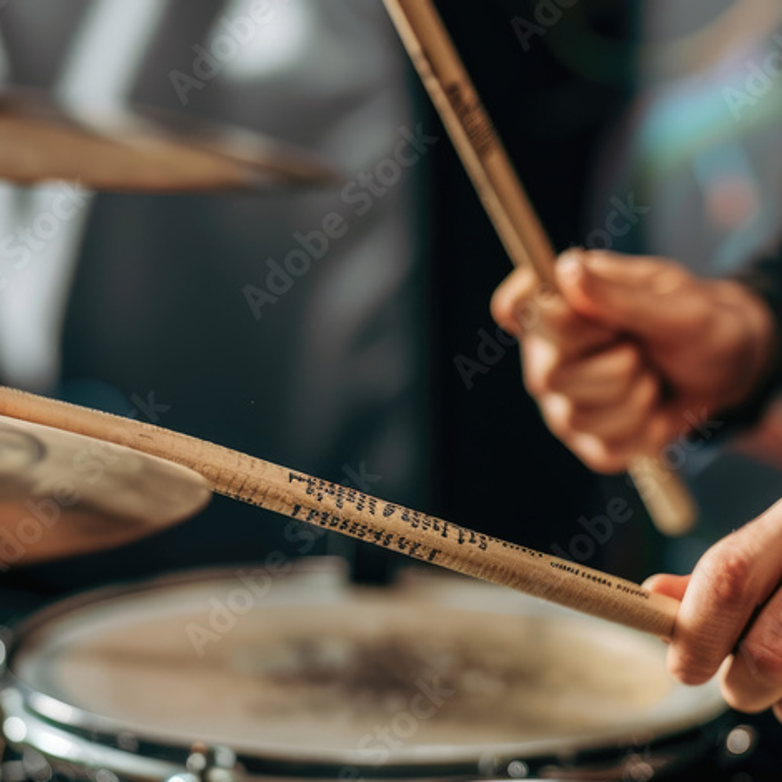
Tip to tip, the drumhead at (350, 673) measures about 33.5 centimetres.
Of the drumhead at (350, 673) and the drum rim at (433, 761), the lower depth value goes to the drum rim.
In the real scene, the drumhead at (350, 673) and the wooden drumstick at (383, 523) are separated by 32.7 centimetres, point to point.
